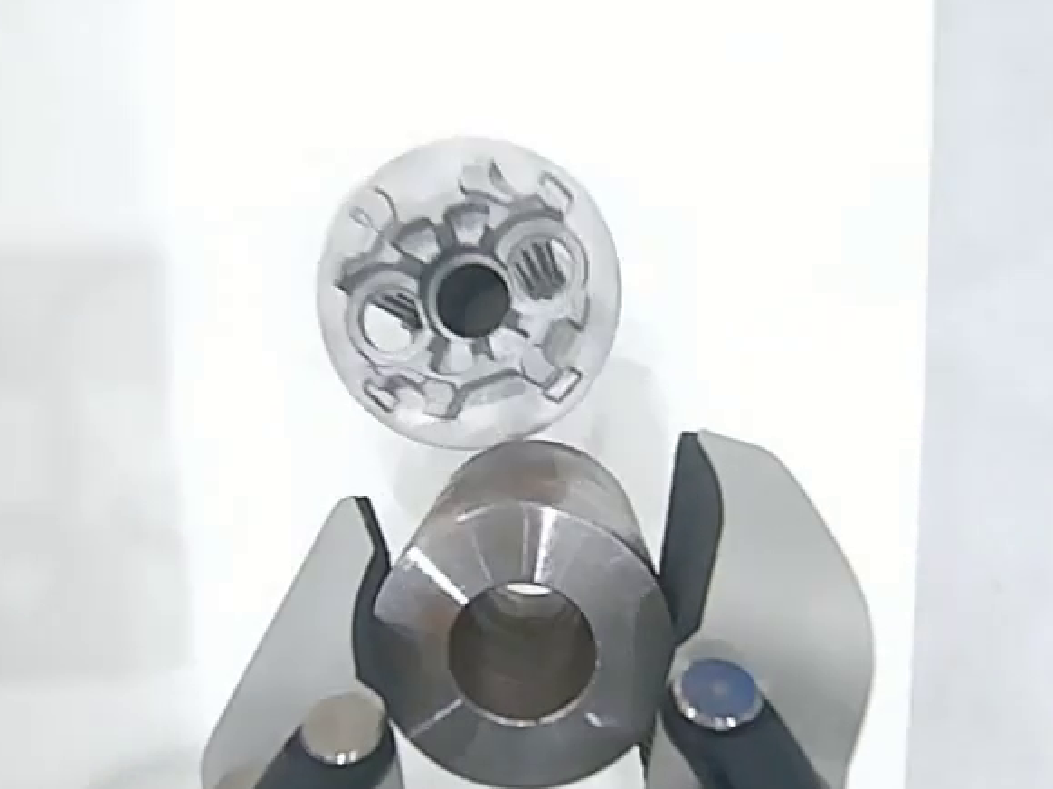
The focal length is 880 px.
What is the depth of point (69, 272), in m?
0.228
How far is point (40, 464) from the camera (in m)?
0.234
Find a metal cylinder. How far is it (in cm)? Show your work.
Location: (520, 616)
Edges: (383, 668), (651, 571)
Size in the image = √((651 - 383)² + (668 - 571)²) = 285 px
Physical size ≈ 3.5 cm
Distance from the camera = focal length · physical size / size in the image = 880 · 3.5 / 285 = 10.8 cm
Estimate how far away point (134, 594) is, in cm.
23.5
